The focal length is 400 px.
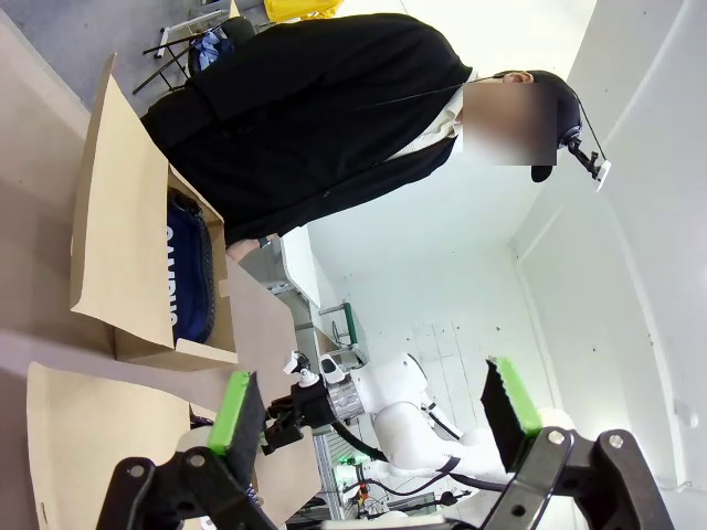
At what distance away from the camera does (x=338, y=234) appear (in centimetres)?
347.5

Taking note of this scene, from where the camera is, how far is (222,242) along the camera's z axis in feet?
2.02

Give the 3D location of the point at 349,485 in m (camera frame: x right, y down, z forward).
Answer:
(-0.021, 1.206, 2.036)

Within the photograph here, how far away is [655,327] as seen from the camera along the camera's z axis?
174.1 centimetres

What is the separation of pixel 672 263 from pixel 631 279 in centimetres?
38.6

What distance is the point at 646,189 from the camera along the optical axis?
1.69 metres

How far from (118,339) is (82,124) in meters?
0.27

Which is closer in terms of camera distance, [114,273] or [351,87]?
[114,273]

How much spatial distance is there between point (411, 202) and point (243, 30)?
1857 millimetres

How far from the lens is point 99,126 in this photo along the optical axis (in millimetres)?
270

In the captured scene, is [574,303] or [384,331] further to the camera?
[384,331]

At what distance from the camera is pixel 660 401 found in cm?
169.0

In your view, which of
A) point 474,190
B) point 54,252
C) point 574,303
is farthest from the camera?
point 474,190

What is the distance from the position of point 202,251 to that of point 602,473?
56.6 centimetres

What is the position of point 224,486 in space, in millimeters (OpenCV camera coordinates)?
(-31, 52, 84)

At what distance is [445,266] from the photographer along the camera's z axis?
3.73m

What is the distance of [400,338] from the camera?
347.8 cm
